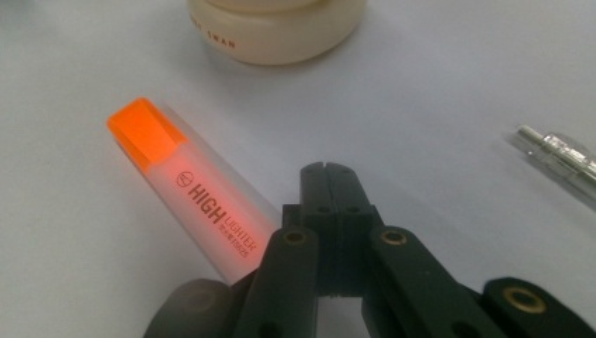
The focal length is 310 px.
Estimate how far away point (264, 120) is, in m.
0.15
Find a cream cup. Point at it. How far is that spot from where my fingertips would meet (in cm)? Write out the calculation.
Where the fingertips would meet: at (321, 186), depth: about 11.2 cm
Cream cup: at (274, 27), depth: about 14.3 cm
Forward = object depth - fingertip depth = 14.3 - 11.2 = 3.1 cm
Right of the fingertips: about -1.9 cm
Down from the fingertips: about -7.3 cm
Distance = sqrt(forward^2 + right^2 + down^2) = sqrt(3.1^2 + (-1.9)^2 + (-7.3)^2) = 8.2 cm
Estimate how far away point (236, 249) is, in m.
0.11
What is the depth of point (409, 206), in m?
0.13
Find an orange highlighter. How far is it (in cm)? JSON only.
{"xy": [190, 185], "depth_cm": 12.3}
